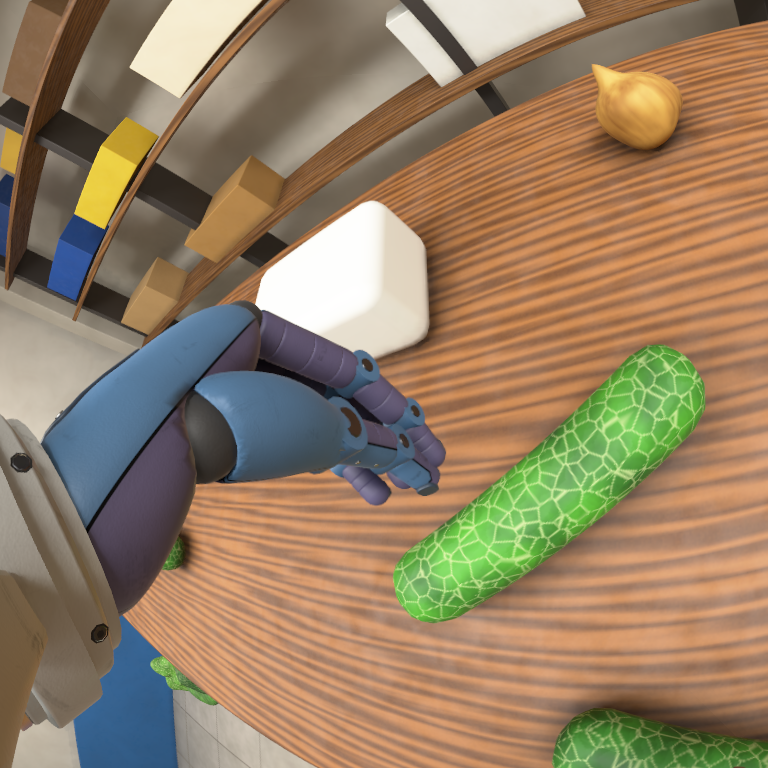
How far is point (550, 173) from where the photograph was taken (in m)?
0.451

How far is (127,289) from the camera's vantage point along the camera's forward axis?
2.641 m

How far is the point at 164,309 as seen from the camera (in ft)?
6.808

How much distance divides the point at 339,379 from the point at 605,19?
1.241 meters

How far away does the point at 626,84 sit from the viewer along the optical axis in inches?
11.50

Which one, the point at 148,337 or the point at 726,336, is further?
the point at 148,337

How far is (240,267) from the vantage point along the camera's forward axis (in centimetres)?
249.4

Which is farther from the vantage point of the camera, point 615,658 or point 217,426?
point 615,658

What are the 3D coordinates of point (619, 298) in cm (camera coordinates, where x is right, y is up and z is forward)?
(23.9, 8.7, 34.5)

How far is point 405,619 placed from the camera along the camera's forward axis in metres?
0.380

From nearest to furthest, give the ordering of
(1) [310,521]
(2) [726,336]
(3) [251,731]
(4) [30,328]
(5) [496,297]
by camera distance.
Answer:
1. (2) [726,336]
2. (5) [496,297]
3. (1) [310,521]
4. (3) [251,731]
5. (4) [30,328]

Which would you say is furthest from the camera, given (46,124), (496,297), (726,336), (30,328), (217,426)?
(30,328)

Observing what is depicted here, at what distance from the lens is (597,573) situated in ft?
0.911

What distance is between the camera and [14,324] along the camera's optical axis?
2077 mm

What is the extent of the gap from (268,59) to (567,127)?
4.764 ft

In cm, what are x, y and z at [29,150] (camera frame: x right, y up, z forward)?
(-142.6, 94.0, 92.4)

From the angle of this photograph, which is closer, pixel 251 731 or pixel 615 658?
pixel 615 658

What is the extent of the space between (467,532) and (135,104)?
7.127 feet

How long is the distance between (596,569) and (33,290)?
3.283 metres

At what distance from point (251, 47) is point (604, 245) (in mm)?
1662

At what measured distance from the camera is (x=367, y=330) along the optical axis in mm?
461

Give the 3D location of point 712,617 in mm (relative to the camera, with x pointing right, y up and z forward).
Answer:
(260, -185, 196)

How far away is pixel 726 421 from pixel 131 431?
0.381 meters
